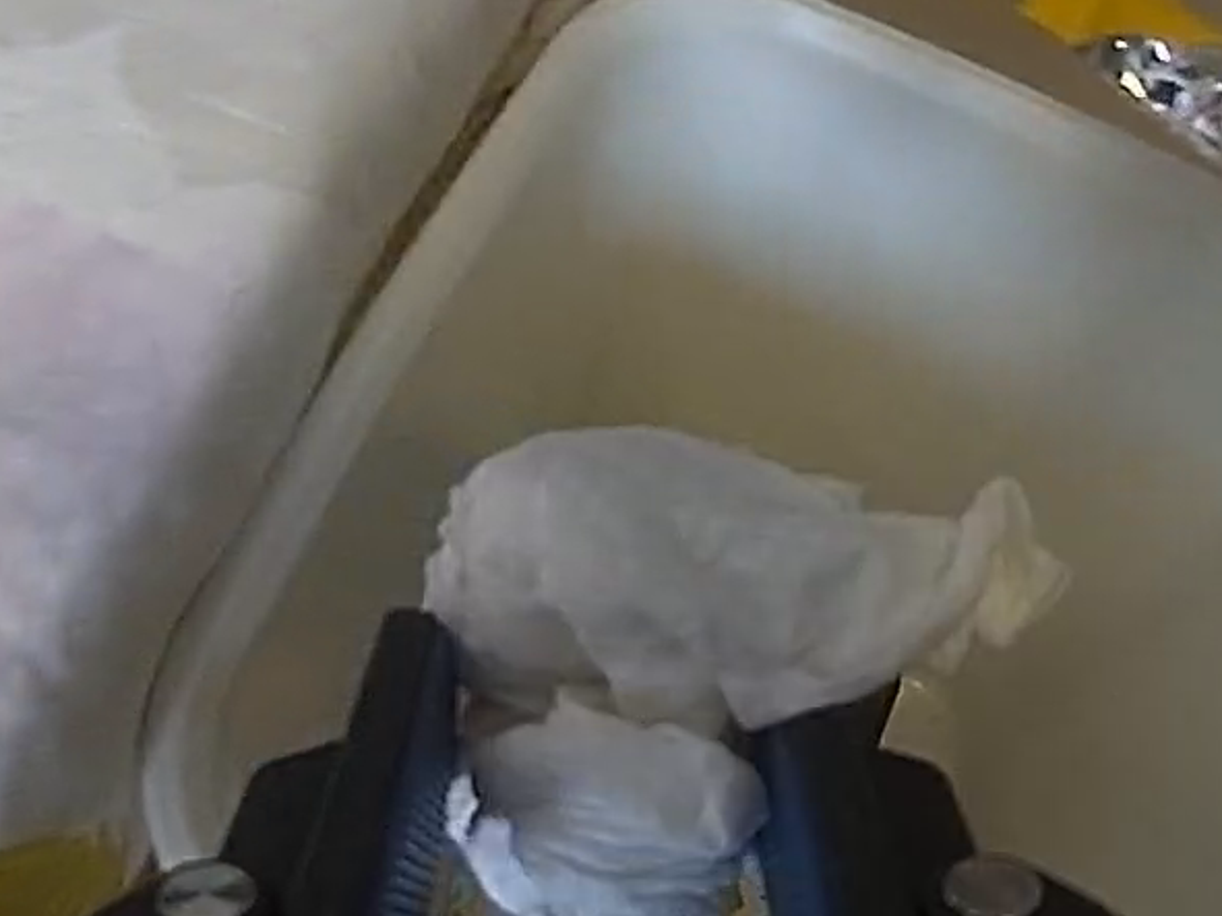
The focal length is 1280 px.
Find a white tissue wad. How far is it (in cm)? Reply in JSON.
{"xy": [695, 582], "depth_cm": 11.9}
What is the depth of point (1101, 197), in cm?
26.6
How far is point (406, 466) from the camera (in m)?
0.234
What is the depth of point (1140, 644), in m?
0.331
